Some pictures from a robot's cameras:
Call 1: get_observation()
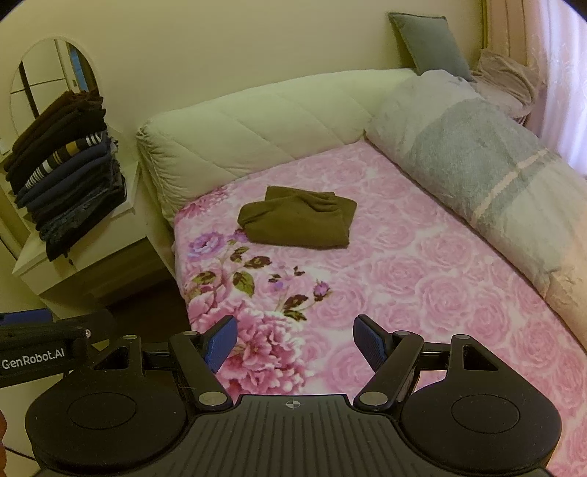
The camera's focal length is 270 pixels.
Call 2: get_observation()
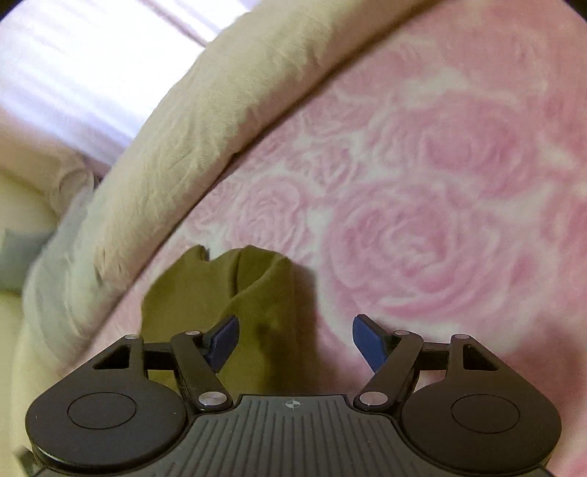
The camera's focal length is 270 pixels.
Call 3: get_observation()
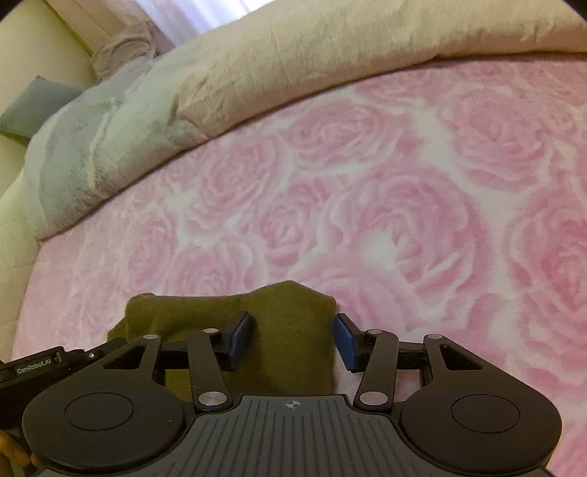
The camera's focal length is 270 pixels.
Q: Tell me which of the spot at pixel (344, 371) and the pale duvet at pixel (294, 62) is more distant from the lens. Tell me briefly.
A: The pale duvet at pixel (294, 62).
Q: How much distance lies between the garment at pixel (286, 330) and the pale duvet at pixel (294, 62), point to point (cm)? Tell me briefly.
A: It comes to 31.2 centimeters.
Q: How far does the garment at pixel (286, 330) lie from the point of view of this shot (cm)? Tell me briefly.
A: The depth is 13.6 centimeters.
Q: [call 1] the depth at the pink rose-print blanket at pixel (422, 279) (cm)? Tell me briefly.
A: 55.2 centimeters, roughly.
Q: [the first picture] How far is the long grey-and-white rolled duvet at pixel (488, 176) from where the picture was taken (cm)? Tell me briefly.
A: Estimated at 60.6 centimeters.
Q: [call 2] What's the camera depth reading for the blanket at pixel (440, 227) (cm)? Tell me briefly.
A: Roughly 16.2 centimeters from the viewpoint.
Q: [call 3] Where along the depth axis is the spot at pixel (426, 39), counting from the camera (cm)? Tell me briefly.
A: The spot at pixel (426, 39) sits about 22.7 centimeters away.
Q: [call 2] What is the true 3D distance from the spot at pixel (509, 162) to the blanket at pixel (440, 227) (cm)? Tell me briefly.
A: They're about 7.5 centimeters apart.
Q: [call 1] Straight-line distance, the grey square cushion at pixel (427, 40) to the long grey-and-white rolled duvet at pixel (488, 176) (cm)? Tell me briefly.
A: 95.7 centimeters
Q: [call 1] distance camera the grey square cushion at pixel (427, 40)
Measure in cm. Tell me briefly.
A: Roughly 95.9 centimeters.
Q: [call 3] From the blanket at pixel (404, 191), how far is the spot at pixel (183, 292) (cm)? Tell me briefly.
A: I get 21.9 centimeters.
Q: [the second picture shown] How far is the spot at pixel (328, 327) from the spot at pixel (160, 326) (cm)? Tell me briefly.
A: About 25.7 centimeters, straight-line.
